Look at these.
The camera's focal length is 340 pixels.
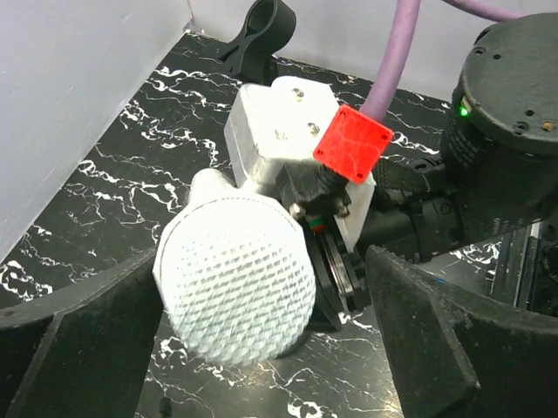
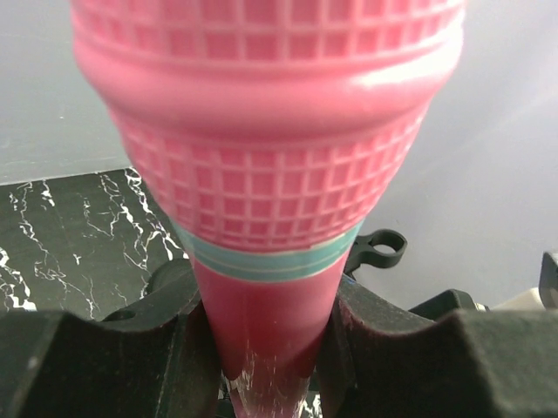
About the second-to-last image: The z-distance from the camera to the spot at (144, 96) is 68.3 centimetres.
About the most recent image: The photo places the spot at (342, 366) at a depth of 7.3 centimetres.
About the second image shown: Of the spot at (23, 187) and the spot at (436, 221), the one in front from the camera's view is the spot at (23, 187).
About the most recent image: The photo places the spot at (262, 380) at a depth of 9.8 centimetres.
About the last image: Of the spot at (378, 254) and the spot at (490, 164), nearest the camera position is the spot at (378, 254).
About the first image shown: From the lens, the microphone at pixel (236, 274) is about 9.0 centimetres away.
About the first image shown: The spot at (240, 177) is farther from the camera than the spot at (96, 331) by 5.0 centimetres.
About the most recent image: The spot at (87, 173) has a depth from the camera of 53.9 centimetres.
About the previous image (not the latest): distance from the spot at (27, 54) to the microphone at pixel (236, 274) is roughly 57.6 centimetres
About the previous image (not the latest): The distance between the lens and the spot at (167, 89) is 68.5 centimetres.
